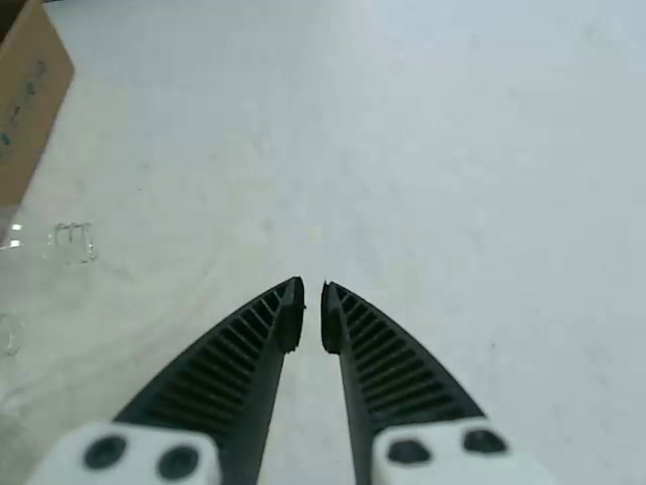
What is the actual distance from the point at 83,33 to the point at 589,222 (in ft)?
1.322

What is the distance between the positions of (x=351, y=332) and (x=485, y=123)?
25.3 centimetres

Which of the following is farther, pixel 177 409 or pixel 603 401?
pixel 603 401

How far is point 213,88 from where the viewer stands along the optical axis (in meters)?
0.331

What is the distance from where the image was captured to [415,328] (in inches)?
9.17

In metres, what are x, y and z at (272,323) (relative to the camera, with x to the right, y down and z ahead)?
(-0.016, 0.021, 0.119)

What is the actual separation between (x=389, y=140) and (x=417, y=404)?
24.2cm

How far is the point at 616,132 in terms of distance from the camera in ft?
1.038

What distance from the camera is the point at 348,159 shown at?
0.298 meters

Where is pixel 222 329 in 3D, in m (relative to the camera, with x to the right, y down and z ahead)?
(-0.026, 0.021, 0.110)

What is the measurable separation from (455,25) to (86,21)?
0.313 metres

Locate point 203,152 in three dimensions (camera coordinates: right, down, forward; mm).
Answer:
(-83, -59, 296)

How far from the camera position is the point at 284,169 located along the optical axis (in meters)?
0.291

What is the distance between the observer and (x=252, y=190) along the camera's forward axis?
27.9 centimetres

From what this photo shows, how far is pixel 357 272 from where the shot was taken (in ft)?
0.819

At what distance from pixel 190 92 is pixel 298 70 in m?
0.083

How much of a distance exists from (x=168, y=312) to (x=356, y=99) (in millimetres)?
200

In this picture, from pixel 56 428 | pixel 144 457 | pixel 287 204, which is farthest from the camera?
pixel 287 204

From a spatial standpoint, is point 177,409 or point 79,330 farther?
point 79,330

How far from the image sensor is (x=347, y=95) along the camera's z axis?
1.098ft

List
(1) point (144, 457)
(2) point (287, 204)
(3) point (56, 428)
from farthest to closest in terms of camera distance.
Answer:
(2) point (287, 204)
(3) point (56, 428)
(1) point (144, 457)

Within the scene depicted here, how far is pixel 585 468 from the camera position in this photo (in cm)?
19.6
